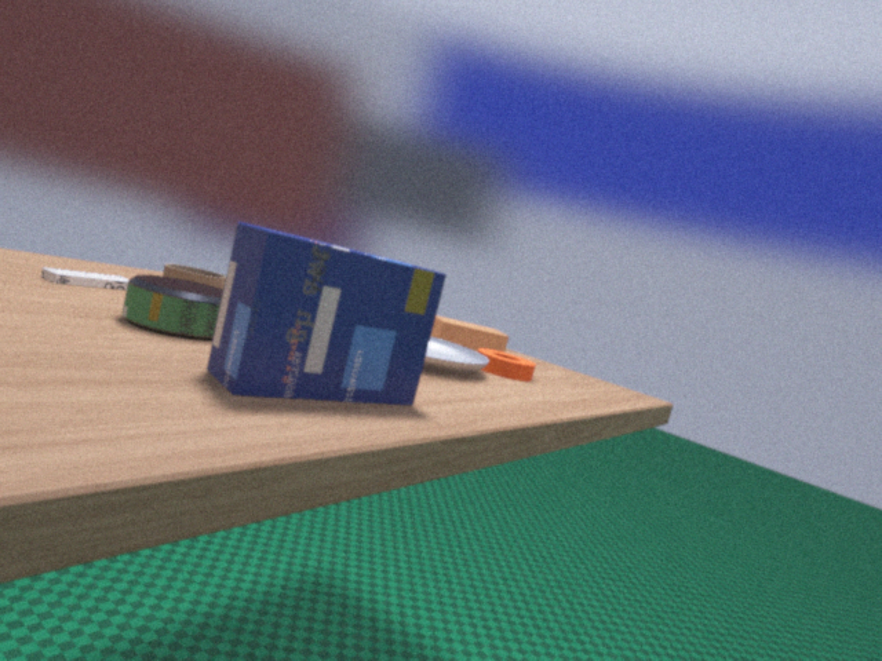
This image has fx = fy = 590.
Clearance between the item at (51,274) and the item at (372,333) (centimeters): 25.8 cm
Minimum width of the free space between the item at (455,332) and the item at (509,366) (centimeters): 10.3 cm
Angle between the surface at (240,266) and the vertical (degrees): 0 deg
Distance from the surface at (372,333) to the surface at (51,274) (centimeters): 34.4 cm
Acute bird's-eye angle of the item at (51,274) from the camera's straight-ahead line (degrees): 30 deg
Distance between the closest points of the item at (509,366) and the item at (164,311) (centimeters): 27.2 cm
